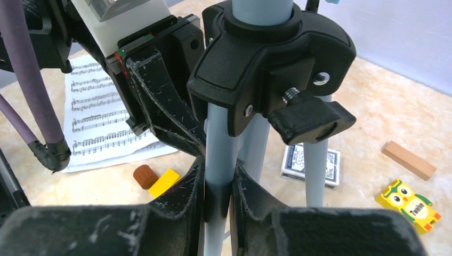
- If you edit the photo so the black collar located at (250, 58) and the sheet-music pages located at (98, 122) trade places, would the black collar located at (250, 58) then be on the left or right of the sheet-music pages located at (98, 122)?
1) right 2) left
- 2
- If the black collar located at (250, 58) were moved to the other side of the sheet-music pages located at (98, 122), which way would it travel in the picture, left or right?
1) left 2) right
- 1
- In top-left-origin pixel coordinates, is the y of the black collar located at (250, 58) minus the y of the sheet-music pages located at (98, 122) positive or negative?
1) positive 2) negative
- 2
